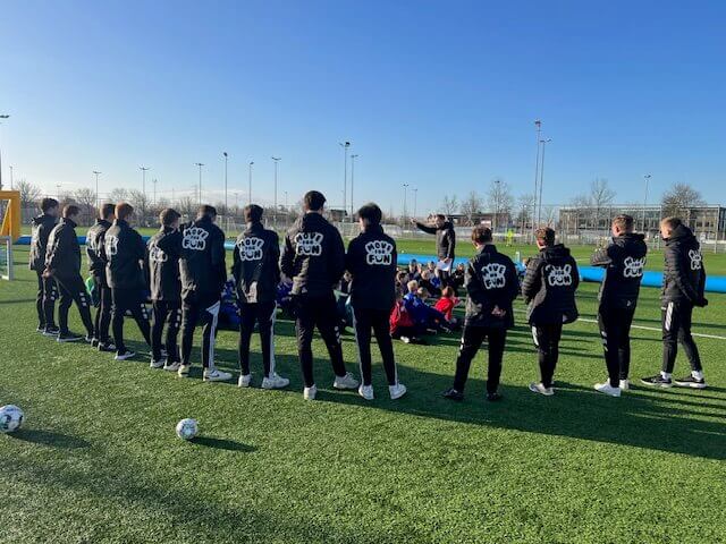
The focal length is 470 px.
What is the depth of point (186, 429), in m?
3.94
